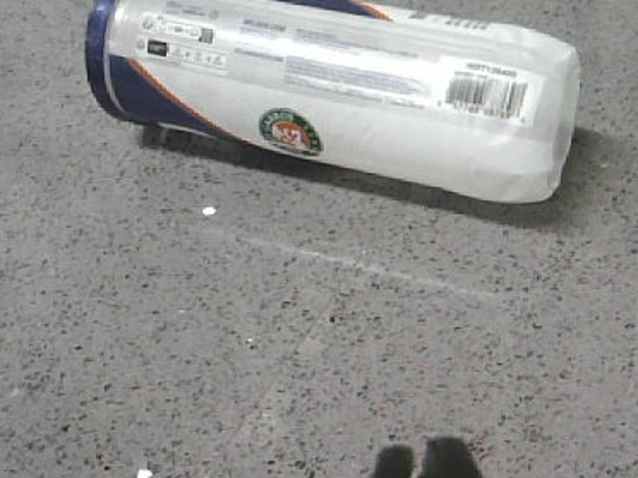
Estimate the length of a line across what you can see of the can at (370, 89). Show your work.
Actual size ≈ 22.0 cm
Opposite edges: (86, 39), (573, 125)
Size in pixels = √((573 − 86)² + (125 − 39)²) = 495 px
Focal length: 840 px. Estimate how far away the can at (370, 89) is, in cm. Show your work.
Distance = focal length × actual size ÷ size in pixels = 840 × 22.0 ÷ 495 = 37.3 cm
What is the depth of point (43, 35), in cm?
49.1
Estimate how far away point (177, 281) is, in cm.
36.4
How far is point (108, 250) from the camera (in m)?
0.38
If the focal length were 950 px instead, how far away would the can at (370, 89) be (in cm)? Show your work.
Distance = focal length × actual size ÷ size in pixels = 950 × 22.0 ÷ 495 = 42.2 cm
